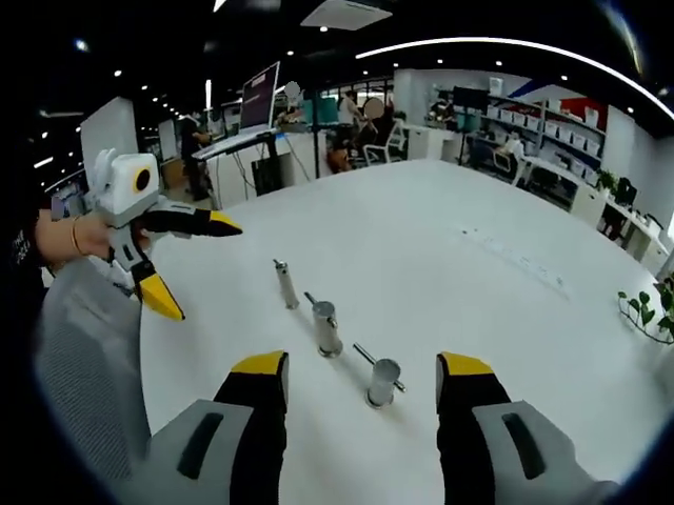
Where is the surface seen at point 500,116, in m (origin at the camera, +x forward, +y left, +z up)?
(3.315, -3.262, 3.071)

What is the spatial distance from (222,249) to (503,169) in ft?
13.706

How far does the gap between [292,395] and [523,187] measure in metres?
3.995

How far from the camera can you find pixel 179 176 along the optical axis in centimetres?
339.2

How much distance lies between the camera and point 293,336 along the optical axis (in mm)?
234

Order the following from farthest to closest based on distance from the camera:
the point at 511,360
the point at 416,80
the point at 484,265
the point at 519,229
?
1. the point at 416,80
2. the point at 519,229
3. the point at 484,265
4. the point at 511,360

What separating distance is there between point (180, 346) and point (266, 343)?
124mm

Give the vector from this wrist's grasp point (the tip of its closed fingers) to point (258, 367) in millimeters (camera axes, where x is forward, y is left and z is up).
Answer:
(-40, 45, 12)

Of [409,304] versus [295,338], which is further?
[409,304]

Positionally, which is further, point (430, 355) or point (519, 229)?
point (519, 229)

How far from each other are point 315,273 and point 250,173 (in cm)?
185.6

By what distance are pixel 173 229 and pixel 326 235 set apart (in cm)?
26.3

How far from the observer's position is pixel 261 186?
2181mm

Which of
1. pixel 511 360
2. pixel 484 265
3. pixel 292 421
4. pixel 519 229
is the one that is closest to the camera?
pixel 292 421

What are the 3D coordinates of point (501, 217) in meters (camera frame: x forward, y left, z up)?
(0.477, -0.390, 0.104)

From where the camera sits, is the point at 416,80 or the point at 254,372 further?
the point at 416,80

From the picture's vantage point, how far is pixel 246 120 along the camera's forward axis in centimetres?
70.0

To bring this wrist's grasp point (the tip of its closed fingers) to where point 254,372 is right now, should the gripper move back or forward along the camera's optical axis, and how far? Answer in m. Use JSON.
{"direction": "back", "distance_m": 0.044}

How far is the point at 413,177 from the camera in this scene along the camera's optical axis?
2.311 feet

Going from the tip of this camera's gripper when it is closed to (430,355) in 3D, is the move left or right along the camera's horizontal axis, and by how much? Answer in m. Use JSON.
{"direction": "right", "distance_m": 0.080}

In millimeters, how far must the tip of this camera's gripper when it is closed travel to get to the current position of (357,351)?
100

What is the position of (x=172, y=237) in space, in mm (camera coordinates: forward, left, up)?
(434, 452, 51)

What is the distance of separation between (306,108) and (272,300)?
1.878m

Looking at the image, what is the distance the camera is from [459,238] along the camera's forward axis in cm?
39.1

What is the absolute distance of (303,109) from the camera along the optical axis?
1615mm

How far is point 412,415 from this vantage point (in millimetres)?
160

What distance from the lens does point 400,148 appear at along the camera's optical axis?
3332mm
